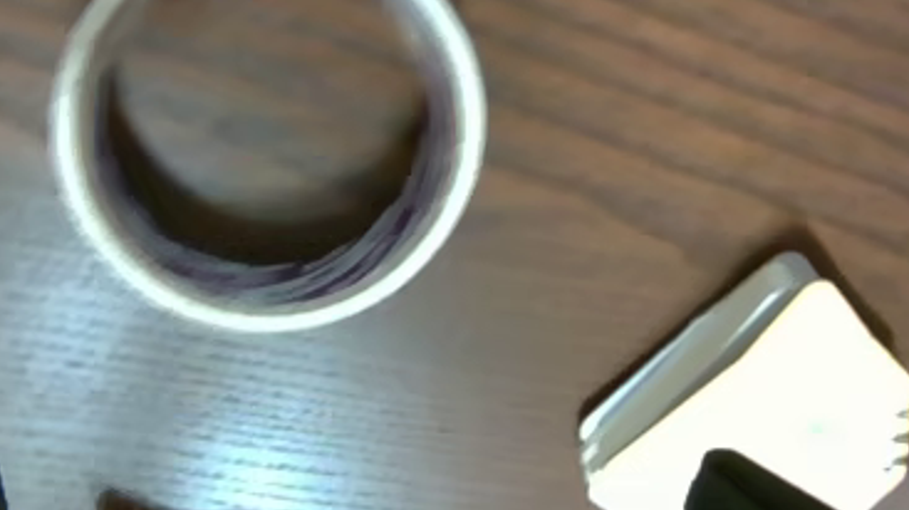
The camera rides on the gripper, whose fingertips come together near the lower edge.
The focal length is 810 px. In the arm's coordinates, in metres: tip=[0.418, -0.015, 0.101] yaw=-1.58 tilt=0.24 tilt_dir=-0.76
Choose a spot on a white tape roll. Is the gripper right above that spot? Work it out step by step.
White tape roll: pixel (224, 293)
Going straight down, the gripper lands at: (260, 220)
Error right in the picture ~ -0.010 m
Error up in the picture ~ -0.012 m
Picture right, in the arm's axes = (cos(yaw), sin(yaw)) = (cos(-1.58), sin(-1.58)) = (-0.009, -1.000)
Picture up, in the arm's axes = (-sin(yaw), cos(yaw)) = (1.000, -0.009)
Move = error right * picture right + error up * picture up = -0.010 * (-0.009, -1.000) + (-0.012) * (1.000, -0.009) = (-0.012, 0.010) m
Goal = tip + move = (0.418, -0.015) + (-0.012, 0.010) = (0.406, -0.005) m
Length of the move = sqrt((-0.012)**2 + 0.010**2) = 0.016 m
Lined up (within 0.02 m)? 0.016 < 0.02, so yes
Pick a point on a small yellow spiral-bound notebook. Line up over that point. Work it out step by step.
Small yellow spiral-bound notebook: pixel (774, 382)
Going straight down, the gripper lands at: (260, 220)
Error right in the picture ~ 0.135 m
Error up in the picture ~ -0.045 m
Picture right, in the arm's axes = (cos(yaw), sin(yaw)) = (cos(-1.58), sin(-1.58)) = (-0.009, -1.000)
Picture up, in the arm's axes = (-sin(yaw), cos(yaw)) = (1.000, -0.009)
Move = error right * picture right + error up * picture up = 0.135 * (-0.009, -1.000) + (-0.045) * (1.000, -0.009) = (-0.046, -0.135) m
Goal = tip + move = (0.418, -0.015) + (-0.046, -0.135) = (0.372, -0.150) m
Length of the move = sqrt((-0.046)**2 + (-0.135)**2) = 0.143 m
Lined up to begin with (within 0.02 m)? 0.143 >= 0.02, so no
